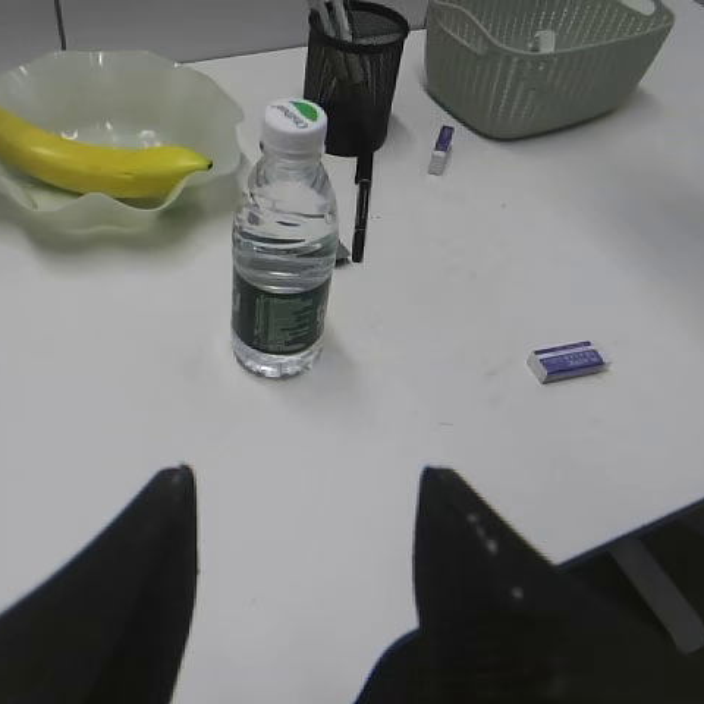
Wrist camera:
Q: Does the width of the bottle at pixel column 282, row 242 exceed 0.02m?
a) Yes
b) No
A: a) Yes
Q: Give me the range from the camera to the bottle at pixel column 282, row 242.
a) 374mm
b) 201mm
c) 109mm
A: a) 374mm
